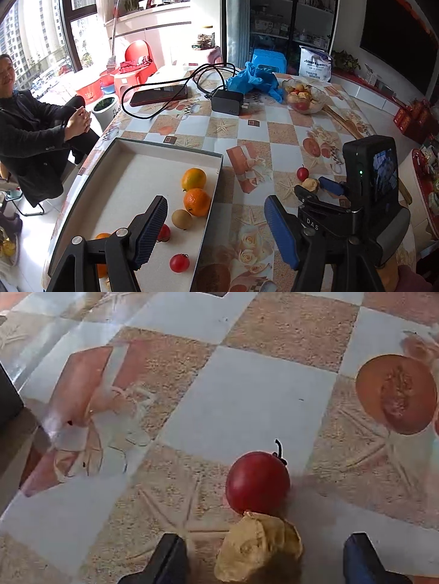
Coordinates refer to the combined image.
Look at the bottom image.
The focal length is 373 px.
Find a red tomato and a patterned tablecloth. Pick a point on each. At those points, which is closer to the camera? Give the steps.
Red tomato: at (258, 484), depth ~ 11.9 cm
Patterned tablecloth: at (291, 373), depth ~ 17.3 cm
Comparison: 11.9 < 17.3
Closer: red tomato
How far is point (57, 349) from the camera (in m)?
0.191
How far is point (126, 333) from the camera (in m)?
0.195
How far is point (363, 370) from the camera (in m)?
0.174
